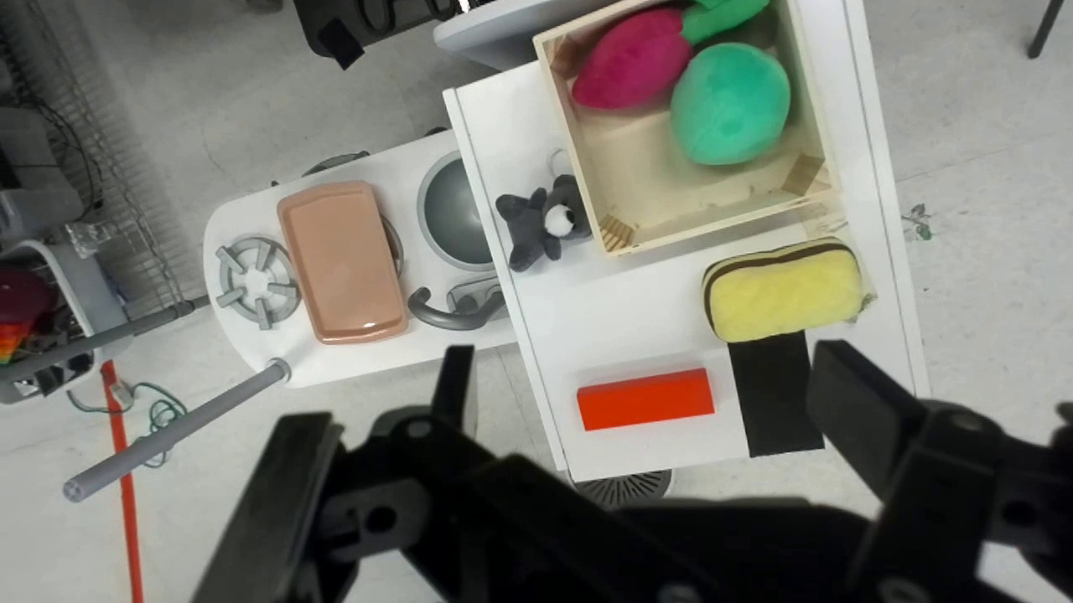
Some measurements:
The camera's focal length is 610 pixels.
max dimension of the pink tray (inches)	9.1
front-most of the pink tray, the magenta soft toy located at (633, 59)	magenta soft toy
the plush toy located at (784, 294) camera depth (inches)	14.0
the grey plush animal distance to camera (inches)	15.8
